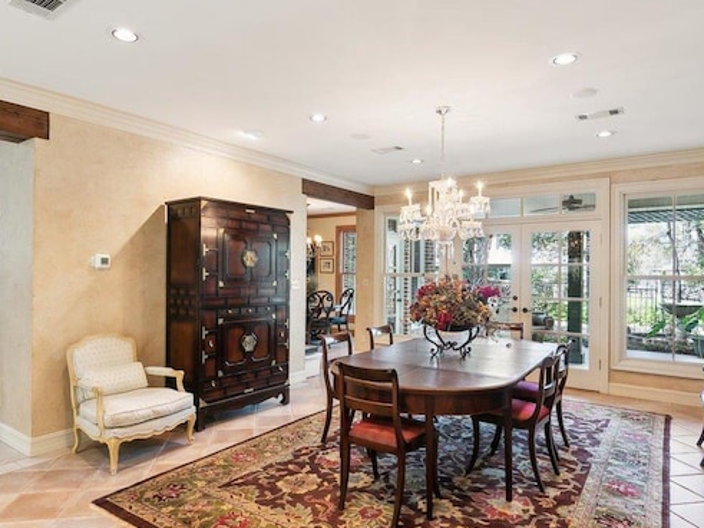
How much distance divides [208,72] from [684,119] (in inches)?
155

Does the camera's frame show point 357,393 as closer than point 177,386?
Yes

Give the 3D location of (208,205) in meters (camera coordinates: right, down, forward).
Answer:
(-1.26, -0.51, 3.98)

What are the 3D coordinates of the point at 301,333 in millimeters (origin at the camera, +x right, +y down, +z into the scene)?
(-644, 887, 5766)

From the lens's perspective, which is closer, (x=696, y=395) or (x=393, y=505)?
(x=393, y=505)

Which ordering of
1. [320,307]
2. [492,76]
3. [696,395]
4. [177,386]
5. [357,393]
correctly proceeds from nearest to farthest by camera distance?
[357,393], [492,76], [177,386], [696,395], [320,307]

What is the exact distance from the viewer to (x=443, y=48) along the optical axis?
272 centimetres

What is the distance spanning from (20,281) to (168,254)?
45.7 inches

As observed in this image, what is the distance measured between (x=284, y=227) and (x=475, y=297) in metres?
2.23

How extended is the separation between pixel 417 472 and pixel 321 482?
0.68 meters

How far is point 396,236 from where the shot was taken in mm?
7377

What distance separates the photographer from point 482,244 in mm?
6265

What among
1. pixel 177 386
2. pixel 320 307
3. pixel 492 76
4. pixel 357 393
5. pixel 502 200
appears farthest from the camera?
pixel 320 307

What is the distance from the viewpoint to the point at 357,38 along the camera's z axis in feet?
8.54

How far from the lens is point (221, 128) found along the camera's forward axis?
4286 mm

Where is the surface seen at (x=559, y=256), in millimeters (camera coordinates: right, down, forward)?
(2593, -96, 5734)

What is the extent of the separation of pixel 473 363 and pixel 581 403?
2.47m

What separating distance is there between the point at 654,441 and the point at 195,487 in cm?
363

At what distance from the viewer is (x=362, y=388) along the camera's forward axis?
103 inches

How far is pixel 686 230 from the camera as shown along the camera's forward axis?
512cm

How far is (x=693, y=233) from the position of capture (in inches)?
200

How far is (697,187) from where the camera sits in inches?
197

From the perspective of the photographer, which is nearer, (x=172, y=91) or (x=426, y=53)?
(x=426, y=53)
